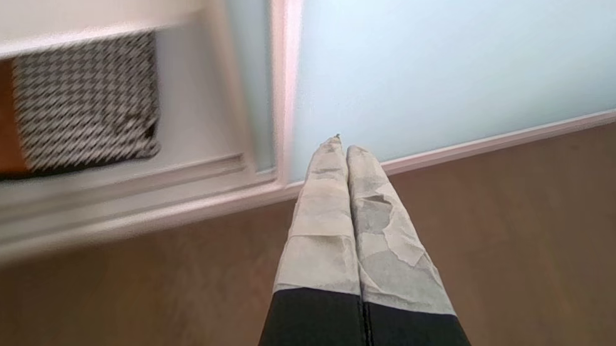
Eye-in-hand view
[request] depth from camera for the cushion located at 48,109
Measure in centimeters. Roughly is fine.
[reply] around 74 cm
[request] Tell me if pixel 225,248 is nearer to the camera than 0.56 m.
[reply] no
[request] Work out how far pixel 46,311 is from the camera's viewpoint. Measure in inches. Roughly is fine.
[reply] around 32 in
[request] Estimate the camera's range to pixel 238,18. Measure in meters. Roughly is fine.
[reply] around 0.36 m
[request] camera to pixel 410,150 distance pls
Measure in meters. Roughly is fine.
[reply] around 0.84 m
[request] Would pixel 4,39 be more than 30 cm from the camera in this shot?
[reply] yes
